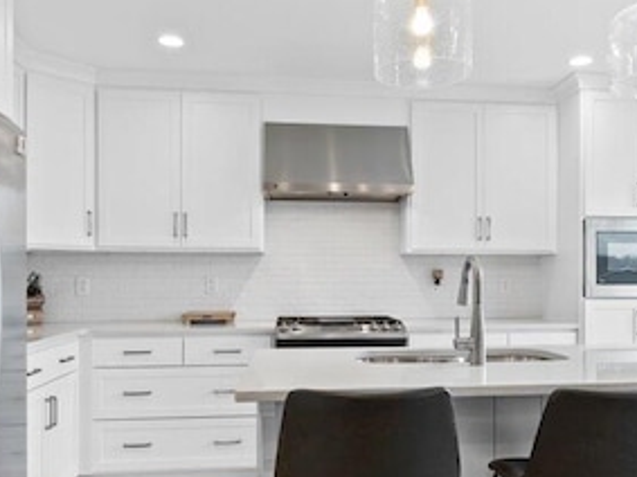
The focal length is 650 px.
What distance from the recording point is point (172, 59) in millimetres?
4041

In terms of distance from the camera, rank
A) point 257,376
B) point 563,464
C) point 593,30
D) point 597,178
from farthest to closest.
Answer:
point 597,178 > point 593,30 > point 257,376 > point 563,464

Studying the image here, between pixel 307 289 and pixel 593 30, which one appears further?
pixel 307 289

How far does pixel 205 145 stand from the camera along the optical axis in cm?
426

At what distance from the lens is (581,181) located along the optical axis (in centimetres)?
403

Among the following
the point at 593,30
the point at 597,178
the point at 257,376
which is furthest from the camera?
the point at 597,178

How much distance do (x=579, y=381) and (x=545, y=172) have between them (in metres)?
2.84

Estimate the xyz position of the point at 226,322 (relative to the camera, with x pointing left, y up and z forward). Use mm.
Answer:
(586, -562, 4250)

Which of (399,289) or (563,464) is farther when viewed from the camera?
(399,289)

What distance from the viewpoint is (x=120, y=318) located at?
176 inches

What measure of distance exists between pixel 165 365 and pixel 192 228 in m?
0.90

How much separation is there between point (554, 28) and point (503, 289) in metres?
1.91

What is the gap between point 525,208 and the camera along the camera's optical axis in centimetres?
433

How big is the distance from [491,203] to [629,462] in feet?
9.72

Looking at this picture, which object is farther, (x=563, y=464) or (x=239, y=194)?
(x=239, y=194)

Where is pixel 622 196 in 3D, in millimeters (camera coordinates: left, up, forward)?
(-1929, 254, 4023)

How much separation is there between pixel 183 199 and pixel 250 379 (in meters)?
2.54

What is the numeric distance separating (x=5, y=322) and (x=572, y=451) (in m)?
1.97

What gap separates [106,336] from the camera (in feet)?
12.6

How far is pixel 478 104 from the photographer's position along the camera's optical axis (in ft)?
14.3

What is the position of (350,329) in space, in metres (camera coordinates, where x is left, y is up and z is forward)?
(-0.20, -0.56, 3.89)

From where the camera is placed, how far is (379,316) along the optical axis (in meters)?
4.43

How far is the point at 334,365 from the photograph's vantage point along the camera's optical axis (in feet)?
6.95
